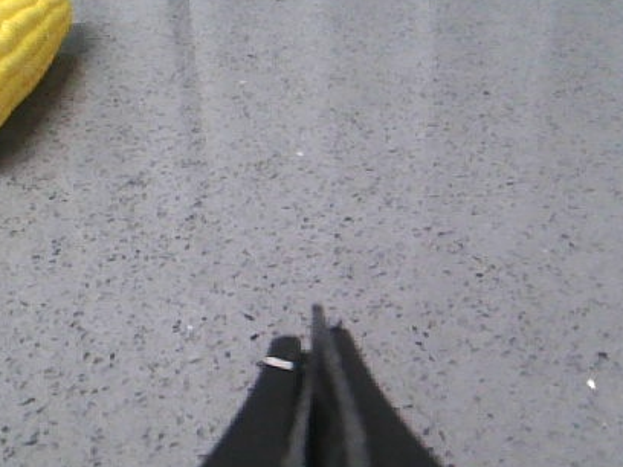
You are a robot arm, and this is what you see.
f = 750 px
Point (237, 438) — depth? Answer in a sentence.
=> Point (237, 438) is at a depth of 85 mm.
Point (237, 438) to point (558, 305), how far? Answer in a sentence.
=> The actual distance between point (237, 438) and point (558, 305) is close to 163 mm.
what is distance of point (448, 249) to the camera
Answer in a sentence.
=> Seen from the camera, point (448, 249) lies at a depth of 250 mm.
In this picture, how far from the camera is point (593, 460)? Answer in a sentence.
=> The estimated depth of point (593, 460) from the camera is 182 mm.
At what distance from the camera does point (451, 336) appear? Answer in a sentence.
=> From the viewpoint of this photo, point (451, 336) is 216 mm away.
At what distance from the camera does point (138, 283) appear? Answer in a sentence.
=> Point (138, 283) has a depth from the camera of 238 mm.
Give me the range from the camera to point (497, 272). Answer in a sentence.
=> The range from the camera to point (497, 272) is 239 mm.
